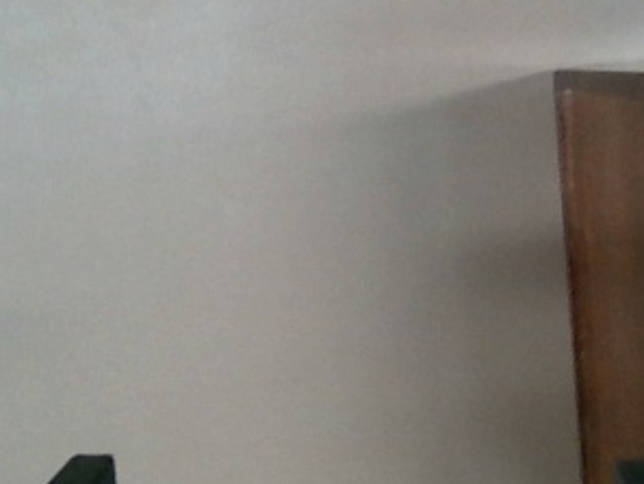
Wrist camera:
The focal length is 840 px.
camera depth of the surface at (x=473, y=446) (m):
0.583
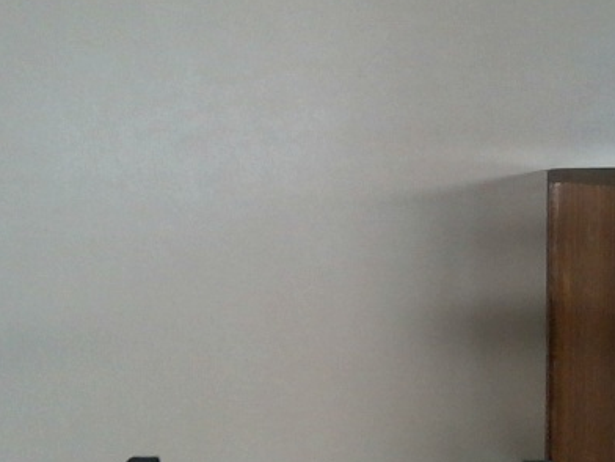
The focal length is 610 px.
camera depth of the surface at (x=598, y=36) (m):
0.545
